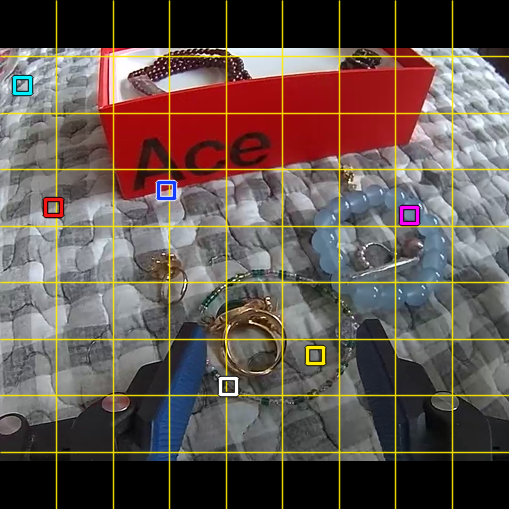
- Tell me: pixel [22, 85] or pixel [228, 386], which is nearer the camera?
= pixel [228, 386]
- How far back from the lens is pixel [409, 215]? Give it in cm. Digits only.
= 18.6
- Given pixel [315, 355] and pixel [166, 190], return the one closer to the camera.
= pixel [315, 355]
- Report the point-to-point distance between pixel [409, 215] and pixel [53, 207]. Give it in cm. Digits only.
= 19.0
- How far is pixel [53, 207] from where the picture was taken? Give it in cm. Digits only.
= 18.1
